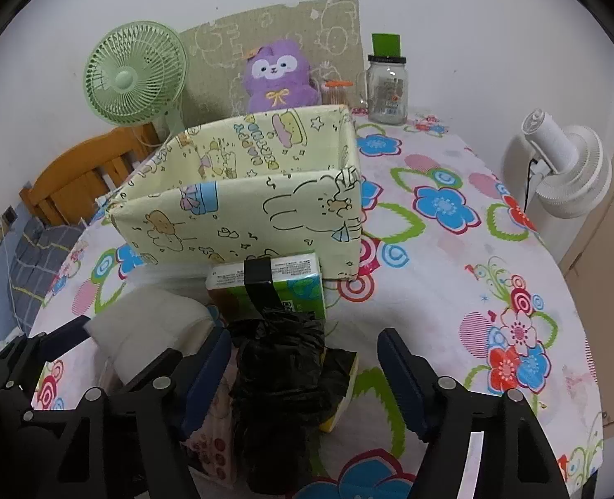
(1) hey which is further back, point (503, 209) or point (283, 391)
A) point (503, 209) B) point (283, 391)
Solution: A) point (503, 209)
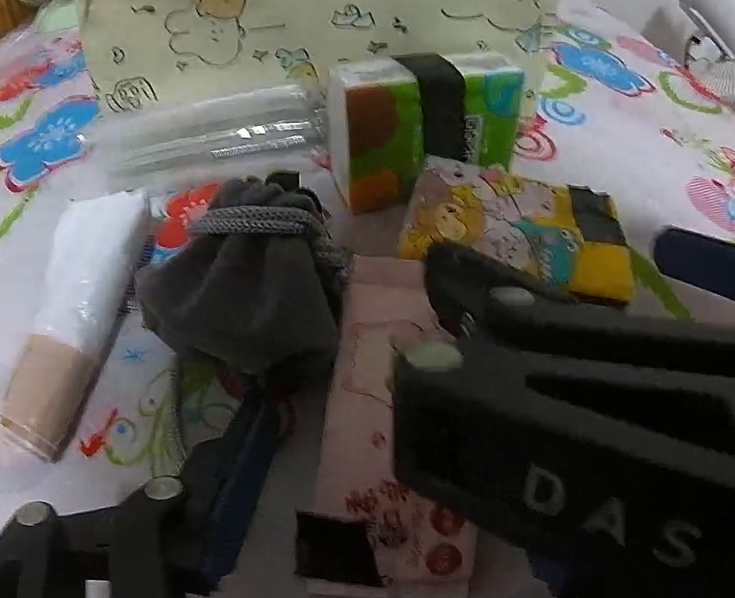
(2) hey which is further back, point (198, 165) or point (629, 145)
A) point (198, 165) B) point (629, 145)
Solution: B) point (629, 145)
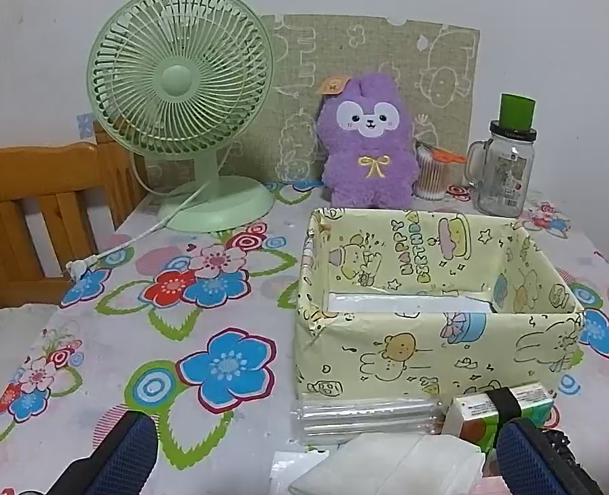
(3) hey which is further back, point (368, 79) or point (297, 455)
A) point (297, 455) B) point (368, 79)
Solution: B) point (368, 79)
